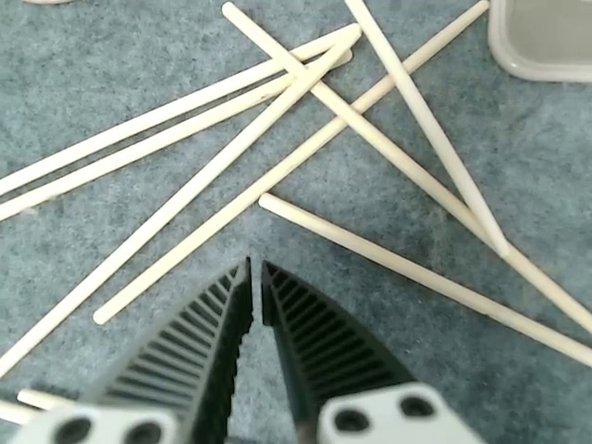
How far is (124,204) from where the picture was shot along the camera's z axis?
166mm

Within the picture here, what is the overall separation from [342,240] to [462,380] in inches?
2.58

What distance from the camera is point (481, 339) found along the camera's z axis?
15.1 cm

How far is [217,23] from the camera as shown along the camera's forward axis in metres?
0.173

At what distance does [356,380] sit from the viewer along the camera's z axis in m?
0.083

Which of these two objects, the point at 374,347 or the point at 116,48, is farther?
the point at 116,48

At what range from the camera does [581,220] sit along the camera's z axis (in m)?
0.154

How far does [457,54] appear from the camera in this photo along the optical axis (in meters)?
0.165

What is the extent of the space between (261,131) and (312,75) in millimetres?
29

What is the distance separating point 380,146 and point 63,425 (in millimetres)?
129

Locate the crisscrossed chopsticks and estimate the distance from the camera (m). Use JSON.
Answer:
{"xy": [309, 147], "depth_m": 0.162}

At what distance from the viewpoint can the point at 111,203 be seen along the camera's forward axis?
16.6 cm

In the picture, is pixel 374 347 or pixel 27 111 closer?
pixel 374 347

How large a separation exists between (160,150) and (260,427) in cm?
11.2

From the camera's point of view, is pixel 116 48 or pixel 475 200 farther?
pixel 116 48

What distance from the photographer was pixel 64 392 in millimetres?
158

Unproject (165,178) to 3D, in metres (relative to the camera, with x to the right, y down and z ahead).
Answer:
(-0.051, -0.018, 0.166)

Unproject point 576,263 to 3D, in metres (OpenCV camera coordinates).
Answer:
(0.103, 0.014, 0.153)
